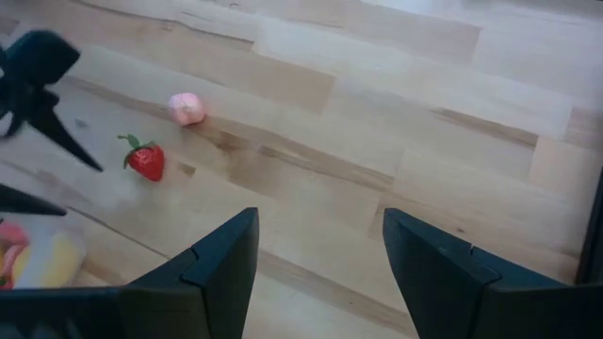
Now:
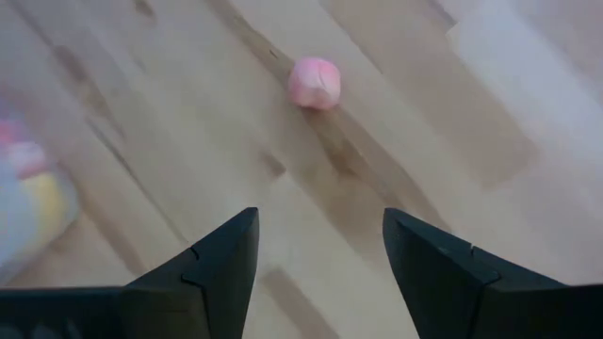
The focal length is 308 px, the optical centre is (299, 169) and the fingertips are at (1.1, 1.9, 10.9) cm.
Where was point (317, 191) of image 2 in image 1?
[220, 170]
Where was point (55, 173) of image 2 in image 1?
[63, 233]
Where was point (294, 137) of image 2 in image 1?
[192, 146]
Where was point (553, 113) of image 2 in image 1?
[333, 54]
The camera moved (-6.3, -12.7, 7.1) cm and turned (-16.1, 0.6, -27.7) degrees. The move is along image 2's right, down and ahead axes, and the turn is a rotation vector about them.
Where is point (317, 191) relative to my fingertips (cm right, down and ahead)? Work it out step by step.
Match in image 1: (220, 170)
Lens distortion: small
Without the rotation = (220, 170) rotated by (16.1, -0.6, 27.7) degrees = (243, 44)
Shift in y = 44 - 191 = -147 px
Pixels from centre = 44 - 169 = -125 px
Depth = (focal length * move down - pixels from centre * move ahead) / shift = (308 * (-12.7) - (-125) * 7.1) / (-147) = (-3911.6 - (-887.5)) / (-147) = -3024.1 / (-147) = 20.6 cm
Right of the camera = (x - centre x) * depth / focal length = (317 - 299) * 20.6 / 308 = 1.2 cm
Down from the camera = (y - centre y) * depth / focal length = (191 - 169) * 20.6 / 308 = 1.5 cm
From the fingertips = (right, down, depth) - fingertips = (1.2, 1.5, 20.6) - (1.1, 1.9, 10.9) = (0.1, -0.4, 9.7) cm
Between the fingers? no
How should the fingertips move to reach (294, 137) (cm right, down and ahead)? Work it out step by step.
Match in image 1: (192, 146)
Lens distortion: small
Without the rotation = (192, 146) rotated by (16.1, -0.6, 27.7) degrees = (226, 4)
Shift in y = 4 - 137 = -133 px
Pixels from centre = 4 - 169 = -165 px
Depth = (focal length * move down - pixels from centre * move ahead) / shift = (308 * (-12.7) - (-165) * 7.1) / (-133) = (-3911.6 - (-1171.5)) / (-133) = -2740.1 / (-133) = 20.6 cm
Right of the camera = (x - centre x) * depth / focal length = (294 - 299) * 20.6 / 308 = -0.3 cm
Down from the camera = (y - centre y) * depth / focal length = (137 - 169) * 20.6 / 308 = -2.1 cm
From the fingertips = (right, down, depth) - fingertips = (-0.3, -2.1, 20.6) - (1.1, 1.9, 10.9) = (-1.4, -4.0, 9.7) cm
Between the fingers? no
